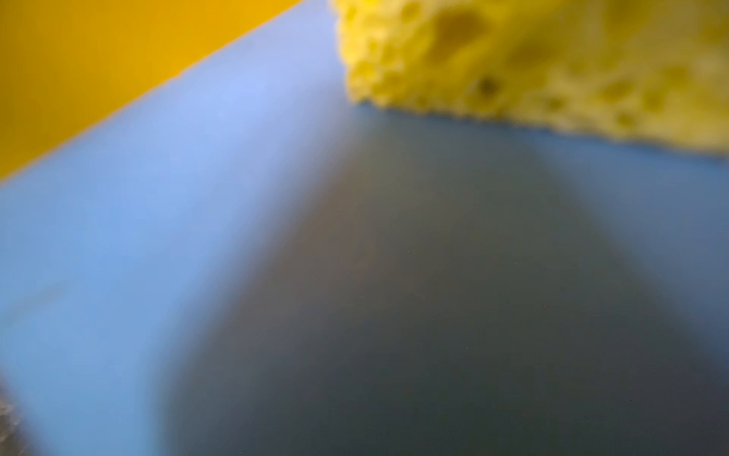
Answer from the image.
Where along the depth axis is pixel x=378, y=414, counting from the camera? It's 2.0 inches away.
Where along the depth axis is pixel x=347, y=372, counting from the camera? It's 2.1 inches away.
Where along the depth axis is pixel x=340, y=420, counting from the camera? It's 2.0 inches away.
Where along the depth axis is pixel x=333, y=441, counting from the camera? It's 2.0 inches away.
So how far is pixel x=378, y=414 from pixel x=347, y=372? Somewhere around 0.4 inches.
